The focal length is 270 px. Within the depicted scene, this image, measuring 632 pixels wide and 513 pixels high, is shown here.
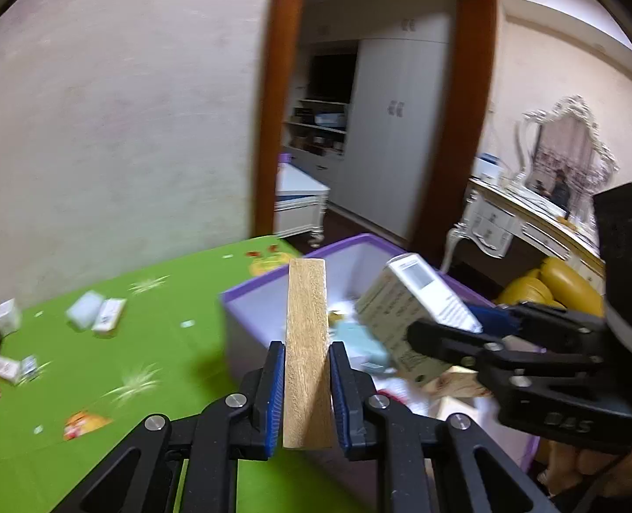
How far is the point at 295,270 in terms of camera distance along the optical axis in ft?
0.468

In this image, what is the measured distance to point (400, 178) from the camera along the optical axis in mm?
1955

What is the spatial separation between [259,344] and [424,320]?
0.124m

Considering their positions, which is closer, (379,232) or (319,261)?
(319,261)

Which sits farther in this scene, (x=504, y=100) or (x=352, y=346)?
(x=504, y=100)

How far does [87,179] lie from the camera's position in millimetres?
300

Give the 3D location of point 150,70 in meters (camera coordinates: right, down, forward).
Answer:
(-0.251, -0.299, 0.286)

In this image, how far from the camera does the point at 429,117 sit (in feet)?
5.246

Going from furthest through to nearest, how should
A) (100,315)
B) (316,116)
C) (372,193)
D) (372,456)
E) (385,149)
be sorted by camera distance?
(316,116) > (372,193) > (385,149) > (100,315) > (372,456)

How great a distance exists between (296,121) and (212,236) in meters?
2.633

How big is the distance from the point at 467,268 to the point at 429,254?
1.415 feet

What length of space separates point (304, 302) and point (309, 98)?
9.838 feet

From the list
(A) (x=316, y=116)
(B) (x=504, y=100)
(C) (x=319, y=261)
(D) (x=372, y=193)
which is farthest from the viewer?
(A) (x=316, y=116)

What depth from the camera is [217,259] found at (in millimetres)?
483

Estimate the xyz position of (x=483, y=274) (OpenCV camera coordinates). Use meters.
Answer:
(1.231, 0.106, 1.702)

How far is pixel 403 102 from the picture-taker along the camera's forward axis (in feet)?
5.578

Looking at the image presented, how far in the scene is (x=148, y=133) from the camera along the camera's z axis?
34.3cm

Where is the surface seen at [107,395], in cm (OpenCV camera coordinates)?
(-24.2, 15.6, 21.1)

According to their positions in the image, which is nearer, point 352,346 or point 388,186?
point 352,346

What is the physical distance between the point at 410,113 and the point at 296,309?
6.680ft

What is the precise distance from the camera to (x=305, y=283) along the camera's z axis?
0.441 ft

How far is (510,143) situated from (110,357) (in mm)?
2042

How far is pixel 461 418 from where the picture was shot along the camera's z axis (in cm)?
5.9
